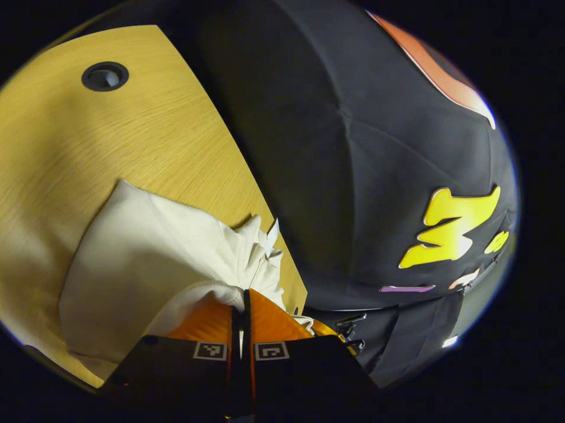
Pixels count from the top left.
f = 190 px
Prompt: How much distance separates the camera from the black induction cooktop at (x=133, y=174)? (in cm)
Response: This photo doesn't show any black induction cooktop.

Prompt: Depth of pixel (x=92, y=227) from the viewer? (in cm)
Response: Pixel (x=92, y=227) sits about 8.2 centimetres away.

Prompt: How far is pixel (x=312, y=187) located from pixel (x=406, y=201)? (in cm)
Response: It's about 19.8 centimetres.

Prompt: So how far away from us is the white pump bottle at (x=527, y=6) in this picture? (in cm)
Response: I can't tell, because I don't see any white pump bottle.

